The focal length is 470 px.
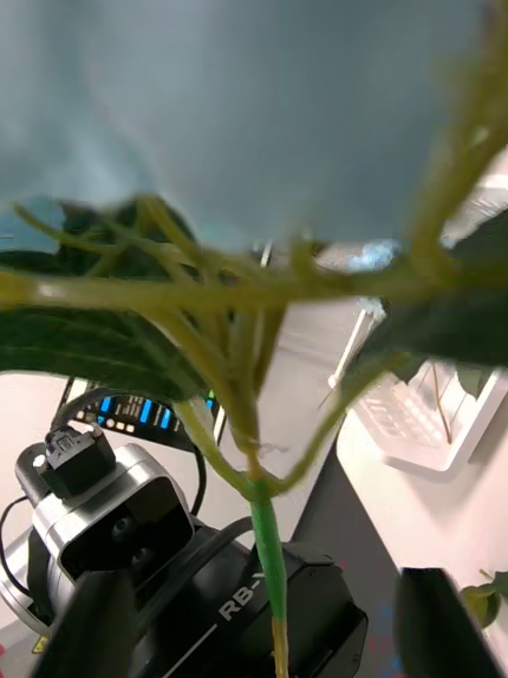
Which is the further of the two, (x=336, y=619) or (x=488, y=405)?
(x=488, y=405)

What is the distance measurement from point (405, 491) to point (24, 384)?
1.921 meters

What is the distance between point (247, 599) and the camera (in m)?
0.169

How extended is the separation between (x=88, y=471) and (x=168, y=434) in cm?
173.0

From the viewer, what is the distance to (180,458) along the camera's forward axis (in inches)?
96.13

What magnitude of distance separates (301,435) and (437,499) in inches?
75.84

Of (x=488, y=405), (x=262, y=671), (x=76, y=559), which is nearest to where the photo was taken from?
(x=76, y=559)

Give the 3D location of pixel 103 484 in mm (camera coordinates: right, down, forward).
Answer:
(-50, 48, 151)

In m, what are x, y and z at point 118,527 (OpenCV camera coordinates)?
(-0.044, 0.061, 0.148)

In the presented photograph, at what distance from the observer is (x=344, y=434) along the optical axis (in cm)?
97.9

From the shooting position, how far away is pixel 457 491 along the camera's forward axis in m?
0.607

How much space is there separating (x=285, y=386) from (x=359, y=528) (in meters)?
0.785

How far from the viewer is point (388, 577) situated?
188.2 cm

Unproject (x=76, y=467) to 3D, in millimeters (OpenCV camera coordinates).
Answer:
(-56, 41, 146)

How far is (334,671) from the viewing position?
182mm

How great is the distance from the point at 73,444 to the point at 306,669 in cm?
12.6

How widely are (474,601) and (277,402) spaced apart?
198.3cm

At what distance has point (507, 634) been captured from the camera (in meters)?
0.474

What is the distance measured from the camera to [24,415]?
214.8 centimetres

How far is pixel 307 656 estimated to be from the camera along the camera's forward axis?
178 millimetres

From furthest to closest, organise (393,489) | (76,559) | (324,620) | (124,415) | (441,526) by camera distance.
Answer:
1. (124,415)
2. (393,489)
3. (441,526)
4. (324,620)
5. (76,559)

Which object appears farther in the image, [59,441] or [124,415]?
[124,415]

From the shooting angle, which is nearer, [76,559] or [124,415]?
[76,559]
